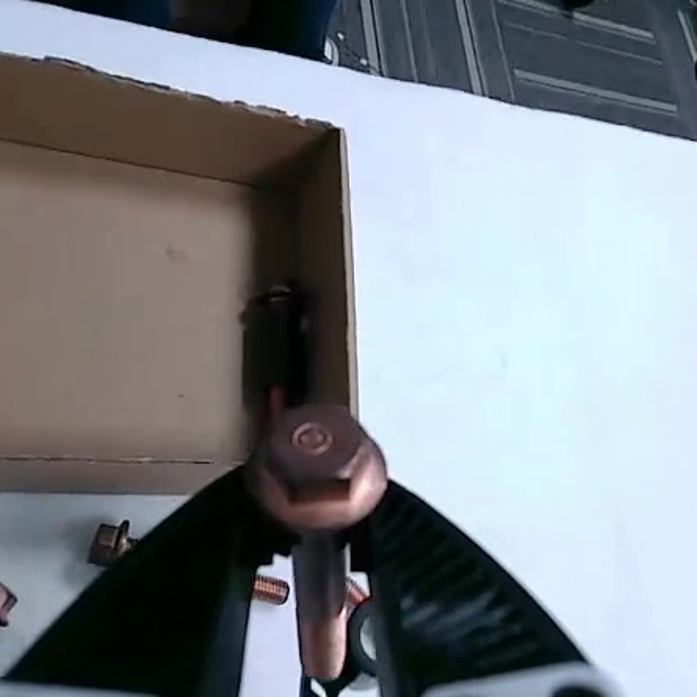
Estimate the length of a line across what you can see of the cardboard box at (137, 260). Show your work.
Physical size: about 17.0 cm
Edges: (100, 491), (166, 88)
Size in the image = sqrt((166 - 100)^2 + (491 - 88)^2) = 408 px
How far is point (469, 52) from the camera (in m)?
1.671
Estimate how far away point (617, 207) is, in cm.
47.0
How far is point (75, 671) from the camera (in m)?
0.082
